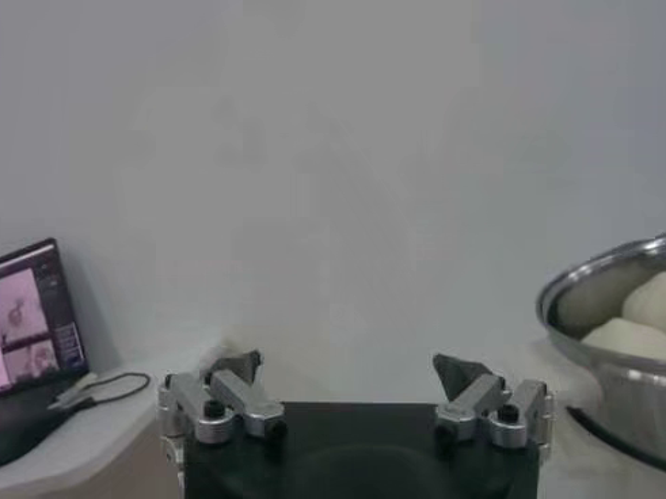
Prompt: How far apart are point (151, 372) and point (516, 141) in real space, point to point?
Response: 64.0 centimetres

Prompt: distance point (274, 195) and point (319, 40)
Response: 24.5 centimetres

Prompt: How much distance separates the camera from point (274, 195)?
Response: 71.4 centimetres

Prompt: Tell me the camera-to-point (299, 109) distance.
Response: 69.0 centimetres

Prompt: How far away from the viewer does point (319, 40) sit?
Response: 67.2 centimetres

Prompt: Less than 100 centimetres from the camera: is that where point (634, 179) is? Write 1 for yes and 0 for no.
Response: 1

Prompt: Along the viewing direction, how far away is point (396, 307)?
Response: 70.5 centimetres

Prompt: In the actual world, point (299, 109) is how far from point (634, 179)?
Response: 49.0 centimetres

